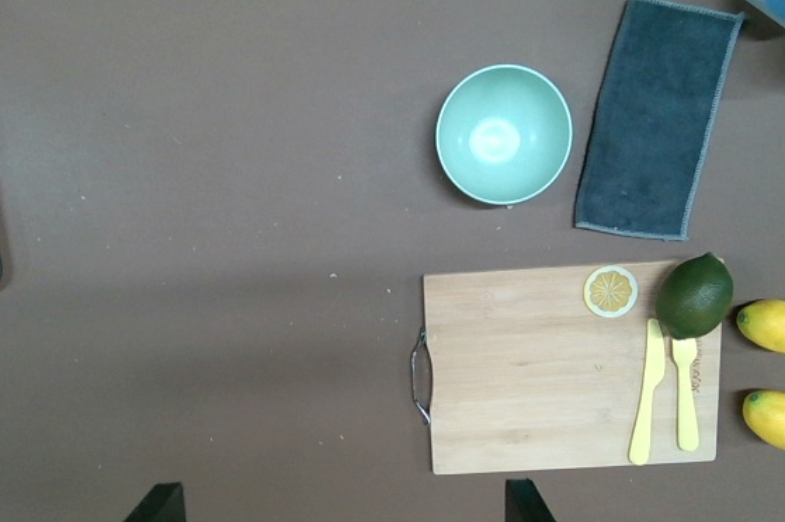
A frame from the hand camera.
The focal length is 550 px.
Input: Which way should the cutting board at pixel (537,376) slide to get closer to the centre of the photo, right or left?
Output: Left.
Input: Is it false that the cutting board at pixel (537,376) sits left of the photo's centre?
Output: Yes.
